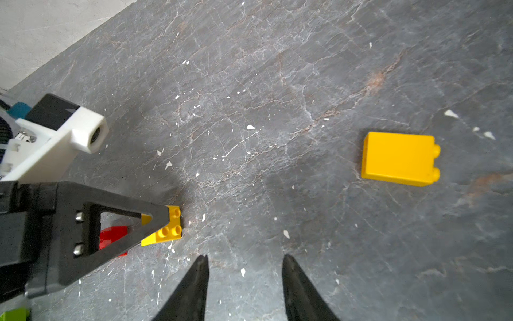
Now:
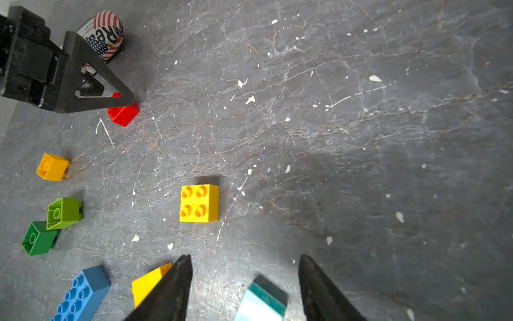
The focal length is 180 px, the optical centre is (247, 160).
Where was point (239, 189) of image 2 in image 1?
[169, 248]
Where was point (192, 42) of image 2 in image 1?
[118, 125]
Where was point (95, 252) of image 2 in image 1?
out of view
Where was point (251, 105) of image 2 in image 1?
[169, 169]
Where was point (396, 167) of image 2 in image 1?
[276, 193]
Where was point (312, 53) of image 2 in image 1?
[206, 116]
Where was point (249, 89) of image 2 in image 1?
[166, 156]
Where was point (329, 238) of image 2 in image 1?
[243, 270]
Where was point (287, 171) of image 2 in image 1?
[203, 219]
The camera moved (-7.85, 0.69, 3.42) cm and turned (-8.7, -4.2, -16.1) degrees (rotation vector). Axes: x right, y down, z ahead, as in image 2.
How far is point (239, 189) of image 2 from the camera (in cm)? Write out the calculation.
Match in image 1: (169, 248)
Lens distortion: small, but non-square pixels can throw off triangulation
Depth by eye ≈ 17.6 cm
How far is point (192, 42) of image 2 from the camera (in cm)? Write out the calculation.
Match in image 1: (118, 125)
Lens distortion: small, but non-square pixels can throw off triangulation
Depth by eye ≈ 24.4 cm
